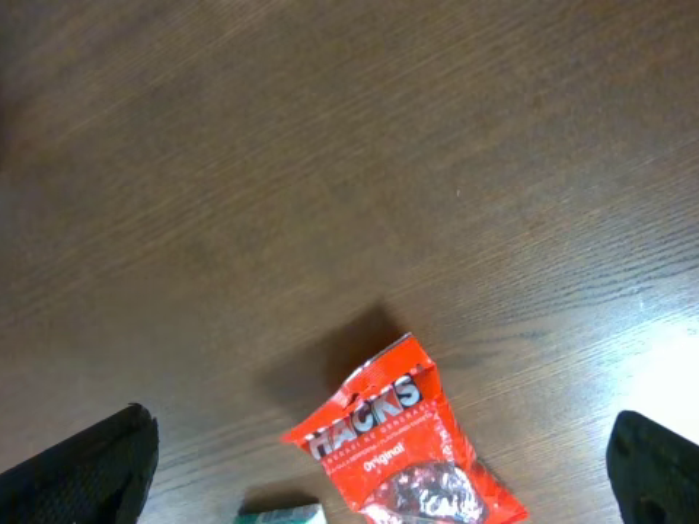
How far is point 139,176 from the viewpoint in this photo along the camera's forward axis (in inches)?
13.63

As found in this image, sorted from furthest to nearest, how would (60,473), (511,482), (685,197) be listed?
(511,482), (685,197), (60,473)

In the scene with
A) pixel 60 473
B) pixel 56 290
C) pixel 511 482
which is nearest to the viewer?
pixel 60 473

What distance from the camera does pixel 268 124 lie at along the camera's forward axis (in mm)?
325

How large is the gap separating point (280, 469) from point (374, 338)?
0.433 ft

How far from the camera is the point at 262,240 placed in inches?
13.39

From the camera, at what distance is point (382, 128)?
31.4 centimetres

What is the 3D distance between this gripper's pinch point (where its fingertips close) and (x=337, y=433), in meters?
0.240

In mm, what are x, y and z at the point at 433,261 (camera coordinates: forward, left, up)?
(324, -58, 1)

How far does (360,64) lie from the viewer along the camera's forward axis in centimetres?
30.9

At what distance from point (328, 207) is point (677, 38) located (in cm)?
24.5

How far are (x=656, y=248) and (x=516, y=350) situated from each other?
0.115 meters

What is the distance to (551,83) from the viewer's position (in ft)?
0.959

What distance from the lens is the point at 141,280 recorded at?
1.181 feet

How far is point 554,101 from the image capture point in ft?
0.964

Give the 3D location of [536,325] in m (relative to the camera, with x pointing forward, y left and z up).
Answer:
(0.320, -0.130, -0.044)

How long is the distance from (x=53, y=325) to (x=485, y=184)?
34.2cm

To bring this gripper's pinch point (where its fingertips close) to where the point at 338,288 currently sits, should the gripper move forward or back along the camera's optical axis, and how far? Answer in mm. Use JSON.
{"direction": "forward", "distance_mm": 243}

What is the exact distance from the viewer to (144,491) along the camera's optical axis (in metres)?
0.096

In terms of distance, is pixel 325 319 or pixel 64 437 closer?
pixel 325 319

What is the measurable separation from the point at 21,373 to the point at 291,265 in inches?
9.52

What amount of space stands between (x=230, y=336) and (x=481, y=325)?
7.20 inches

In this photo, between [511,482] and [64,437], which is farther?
[64,437]

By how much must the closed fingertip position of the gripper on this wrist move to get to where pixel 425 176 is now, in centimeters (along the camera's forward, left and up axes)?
(22.0, -4.6, 9.2)

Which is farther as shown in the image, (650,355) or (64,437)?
(64,437)

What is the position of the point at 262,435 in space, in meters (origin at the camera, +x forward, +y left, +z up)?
(0.368, 0.066, -0.134)

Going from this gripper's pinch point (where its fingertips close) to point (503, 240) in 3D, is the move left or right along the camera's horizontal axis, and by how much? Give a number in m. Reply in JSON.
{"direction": "right", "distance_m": 0.098}
